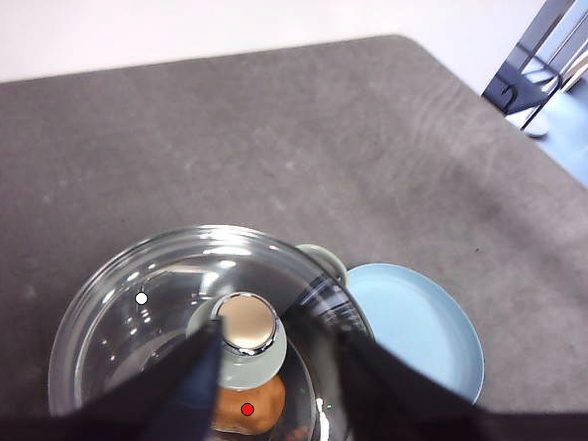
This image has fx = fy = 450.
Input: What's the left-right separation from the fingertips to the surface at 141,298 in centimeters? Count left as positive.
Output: 11
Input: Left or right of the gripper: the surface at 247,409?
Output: left
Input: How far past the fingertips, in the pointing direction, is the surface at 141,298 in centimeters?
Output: 20
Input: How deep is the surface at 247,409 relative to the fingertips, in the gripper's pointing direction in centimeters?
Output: 15
